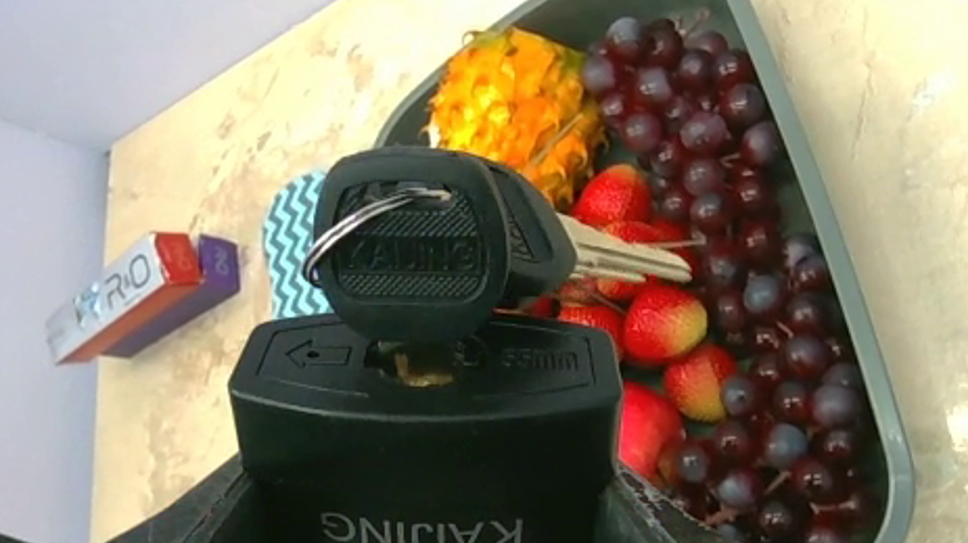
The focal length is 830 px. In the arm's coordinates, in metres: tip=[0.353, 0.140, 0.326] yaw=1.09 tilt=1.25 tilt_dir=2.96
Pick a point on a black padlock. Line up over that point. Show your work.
Black padlock: at (429, 477)
Where the gripper would land: (431, 468)
Gap right in the image ≈ 0.021 m
Gap up in the image ≈ -0.006 m
Image right, in the arm's axes = (cos(yaw), sin(yaw)) = (cos(1.09), sin(1.09)) = (0.462, 0.887)
Image up, in the arm's axes = (-sin(yaw), cos(yaw)) = (-0.887, 0.462)
Move = gap right × image right + gap up × image up = 0.021 × (0.462, 0.887) + (-0.006) × (-0.887, 0.462) = (0.015, 0.016) m
Goal = tip + move = (0.353, 0.140) + (0.015, 0.016) = (0.368, 0.156) m
Distance to move = √(0.015² + 0.016²) = 0.022 m
Lined up to begin with (within 0.02 m)? 0.022 ≥ 0.02, so no
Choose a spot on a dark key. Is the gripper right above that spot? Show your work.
Dark key: at (419, 272)
Where the gripper would land: (431, 468)
Gap right in the image ≈ 0.027 m
Gap up in the image ≈ 0.021 m
Image right, in the arm's axes = (cos(yaw), sin(yaw)) = (cos(1.09), sin(1.09)) = (0.462, 0.887)
Image up, in the arm's axes = (-sin(yaw), cos(yaw)) = (-0.887, 0.462)
Move = gap right × image right + gap up × image up = 0.027 × (0.462, 0.887) + 0.021 × (-0.887, 0.462) = (-0.006, 0.034) m
Goal = tip + move = (0.353, 0.140) + (-0.006, 0.034) = (0.347, 0.174) m
Distance to move = √((-0.006)² + 0.034²) = 0.035 m
Lined up (within 0.02 m)? 0.035 ≥ 0.02, so no
